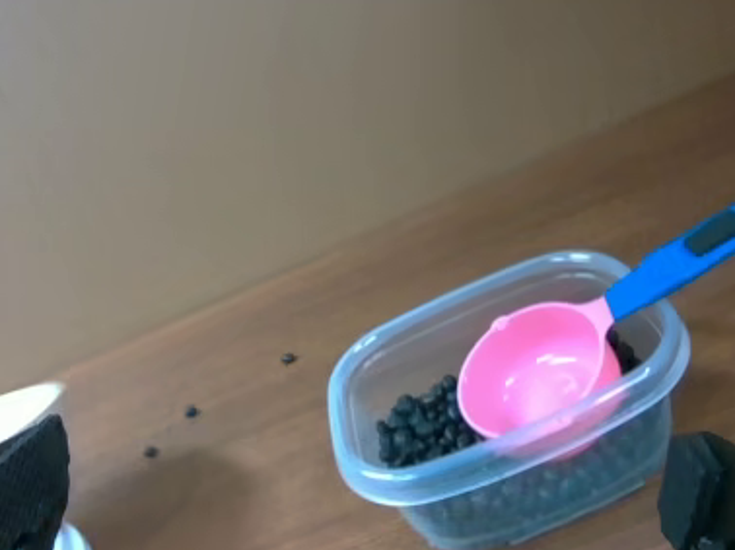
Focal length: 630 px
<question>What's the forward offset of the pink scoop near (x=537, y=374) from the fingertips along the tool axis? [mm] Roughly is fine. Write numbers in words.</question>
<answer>One hundred seventy-one millimetres.</answer>
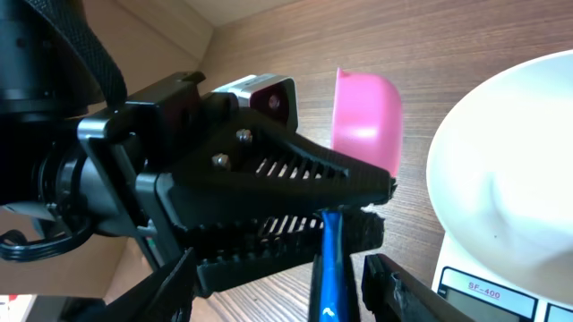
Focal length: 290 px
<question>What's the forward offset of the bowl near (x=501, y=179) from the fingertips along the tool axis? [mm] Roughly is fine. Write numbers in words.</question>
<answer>One hundred fifty-three millimetres.</answer>
